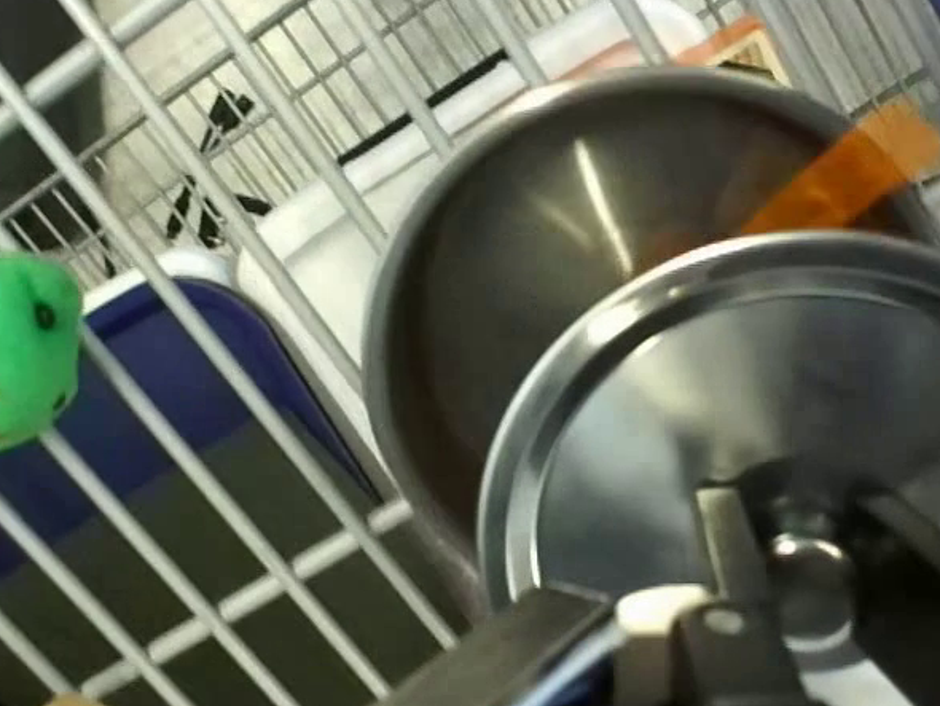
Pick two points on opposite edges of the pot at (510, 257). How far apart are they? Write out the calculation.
Actual size ≈ 8.6 cm
Edges: (379, 448), (718, 69)
Apparent size = sqrt((718 - 379)^2 + (448 - 69)^2) = 508 px
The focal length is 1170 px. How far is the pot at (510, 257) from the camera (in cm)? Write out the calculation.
Distance = focal length * actual size / apparent size = 1170 * 8.6 / 508 = 19.8 cm
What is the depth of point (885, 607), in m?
0.156
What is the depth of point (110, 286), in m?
0.657
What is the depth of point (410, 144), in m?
0.606
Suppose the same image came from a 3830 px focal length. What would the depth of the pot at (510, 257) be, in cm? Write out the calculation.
Distance = focal length * actual size / apparent size = 3830 * 8.6 / 508 = 64.8 cm
